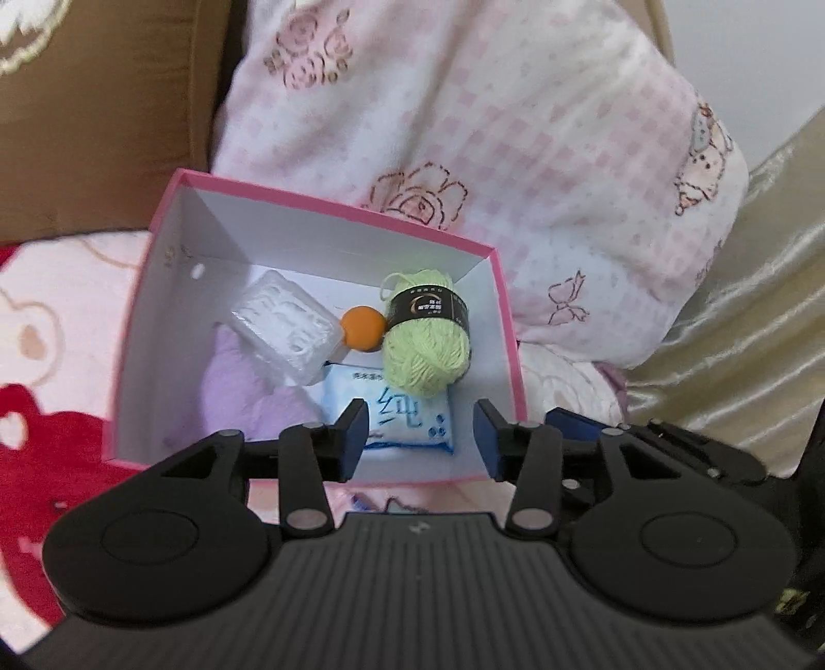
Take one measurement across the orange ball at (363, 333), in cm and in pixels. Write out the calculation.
True size ≈ 4.2 cm
Edges: (363, 305), (363, 351)
Apparent size = 351 − 305 = 46 px
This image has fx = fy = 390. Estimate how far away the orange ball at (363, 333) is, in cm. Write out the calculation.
Depth = focal length × true size ÷ apparent size = 390 × 4.2 ÷ 46 = 35.6 cm
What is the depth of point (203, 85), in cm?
23.7
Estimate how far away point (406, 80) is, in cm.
25.6
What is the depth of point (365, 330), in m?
0.34
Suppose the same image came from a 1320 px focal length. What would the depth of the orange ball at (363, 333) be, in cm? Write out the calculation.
Depth = focal length × true size ÷ apparent size = 1320 × 4.2 ÷ 46 = 120.5 cm
